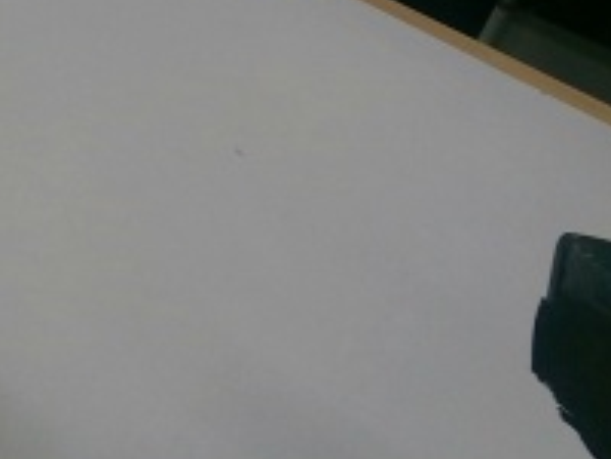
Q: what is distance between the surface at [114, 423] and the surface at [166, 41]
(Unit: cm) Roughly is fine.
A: 21 cm
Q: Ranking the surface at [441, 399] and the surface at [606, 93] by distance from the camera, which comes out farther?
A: The surface at [606, 93]
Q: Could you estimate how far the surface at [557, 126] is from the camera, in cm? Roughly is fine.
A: 40 cm
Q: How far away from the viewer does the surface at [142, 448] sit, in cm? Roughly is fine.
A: 16 cm
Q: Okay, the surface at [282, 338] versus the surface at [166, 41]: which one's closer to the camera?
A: The surface at [282, 338]
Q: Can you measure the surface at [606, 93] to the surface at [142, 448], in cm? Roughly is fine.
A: 171 cm
